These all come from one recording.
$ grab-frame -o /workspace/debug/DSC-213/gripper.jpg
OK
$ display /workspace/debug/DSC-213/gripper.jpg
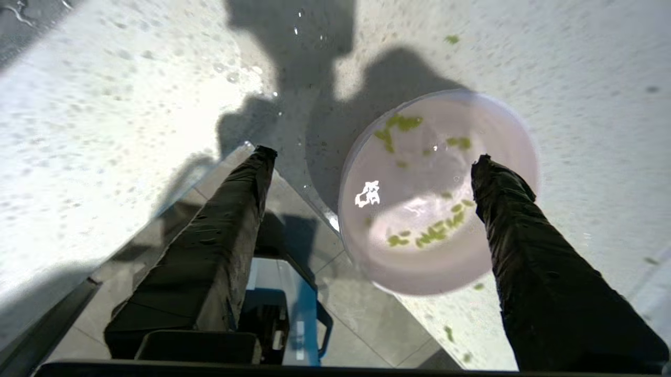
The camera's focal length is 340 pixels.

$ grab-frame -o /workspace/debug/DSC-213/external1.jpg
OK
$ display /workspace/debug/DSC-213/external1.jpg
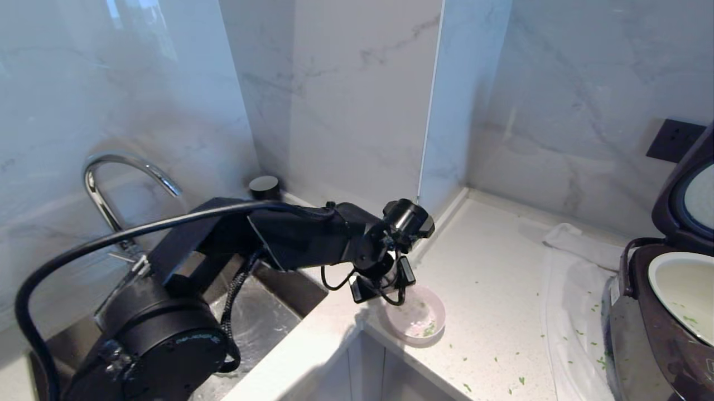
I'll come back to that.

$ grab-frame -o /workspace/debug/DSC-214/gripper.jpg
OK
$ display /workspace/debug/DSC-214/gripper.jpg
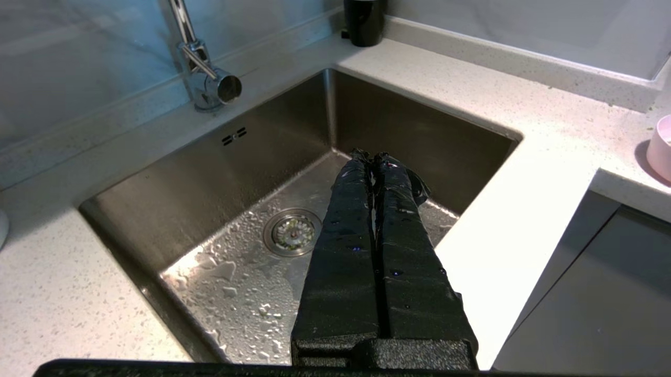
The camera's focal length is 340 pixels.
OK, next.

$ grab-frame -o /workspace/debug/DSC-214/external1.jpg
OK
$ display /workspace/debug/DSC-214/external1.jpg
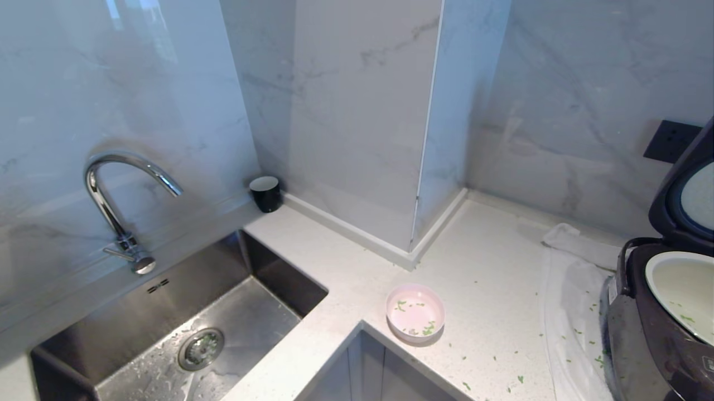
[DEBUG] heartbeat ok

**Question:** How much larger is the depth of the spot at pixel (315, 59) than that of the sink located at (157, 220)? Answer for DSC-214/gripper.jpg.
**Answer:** Just about 14.1 cm.

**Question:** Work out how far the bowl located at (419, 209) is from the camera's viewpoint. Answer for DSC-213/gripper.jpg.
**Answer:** The camera is 22.3 cm from the bowl located at (419, 209).

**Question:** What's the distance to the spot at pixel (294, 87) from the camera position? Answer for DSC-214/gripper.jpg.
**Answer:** About 66.7 cm from the camera.

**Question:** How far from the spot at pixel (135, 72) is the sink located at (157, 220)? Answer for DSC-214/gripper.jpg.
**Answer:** Looks like 24.0 cm.

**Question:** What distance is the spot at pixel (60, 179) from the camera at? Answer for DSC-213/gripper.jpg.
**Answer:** 18.2 cm.

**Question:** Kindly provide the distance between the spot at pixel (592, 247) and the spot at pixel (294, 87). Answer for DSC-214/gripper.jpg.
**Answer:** It comes to 58.5 cm.

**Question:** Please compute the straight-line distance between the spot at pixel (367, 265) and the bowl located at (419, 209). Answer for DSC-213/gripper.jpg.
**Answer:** Best guess: 5.0 cm.

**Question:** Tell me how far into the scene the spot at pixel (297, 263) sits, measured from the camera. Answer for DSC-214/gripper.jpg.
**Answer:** About 63.7 cm.

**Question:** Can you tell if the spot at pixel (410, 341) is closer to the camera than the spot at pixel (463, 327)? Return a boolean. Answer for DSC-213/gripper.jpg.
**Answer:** false

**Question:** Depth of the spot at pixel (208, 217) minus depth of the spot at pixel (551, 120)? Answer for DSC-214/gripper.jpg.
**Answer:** Around 12.9 cm deeper.

